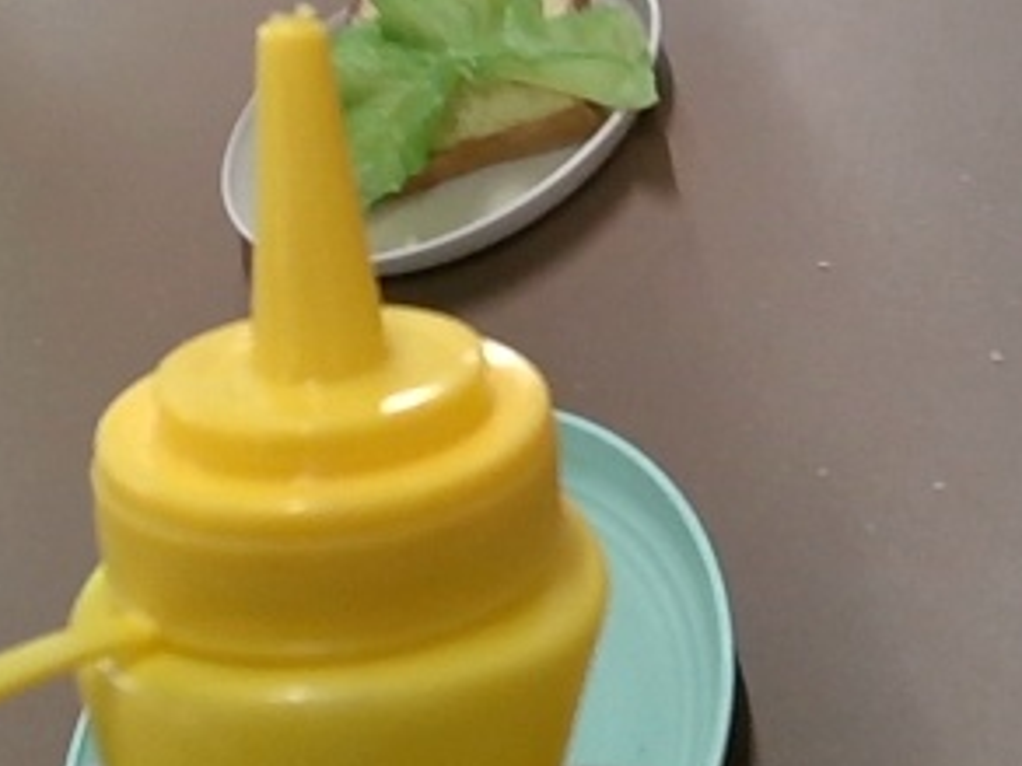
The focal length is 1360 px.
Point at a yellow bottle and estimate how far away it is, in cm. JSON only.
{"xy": [351, 571], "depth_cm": 9.4}
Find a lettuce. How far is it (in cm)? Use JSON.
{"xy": [460, 19], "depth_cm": 54.8}
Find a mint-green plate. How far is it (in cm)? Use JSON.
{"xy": [663, 676], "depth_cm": 34.7}
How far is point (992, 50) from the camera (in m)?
0.479
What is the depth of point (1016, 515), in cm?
35.0
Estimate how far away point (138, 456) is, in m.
0.100
